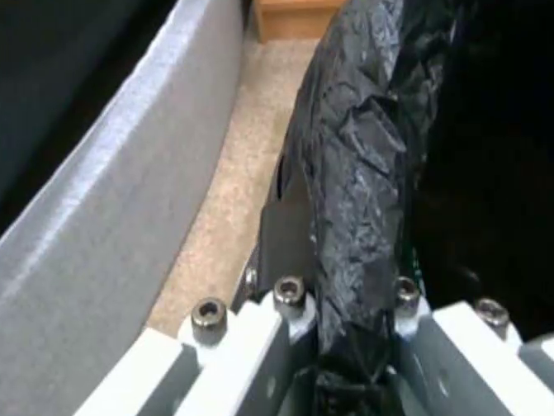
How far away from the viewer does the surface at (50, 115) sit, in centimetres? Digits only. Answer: 41.5
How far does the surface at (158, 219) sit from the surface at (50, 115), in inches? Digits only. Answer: 6.2
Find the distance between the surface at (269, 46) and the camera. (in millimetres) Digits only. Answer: 866
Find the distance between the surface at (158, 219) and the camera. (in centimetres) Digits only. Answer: 52.2
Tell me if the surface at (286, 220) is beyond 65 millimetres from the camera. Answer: yes
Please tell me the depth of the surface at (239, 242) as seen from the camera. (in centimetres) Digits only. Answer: 58.1
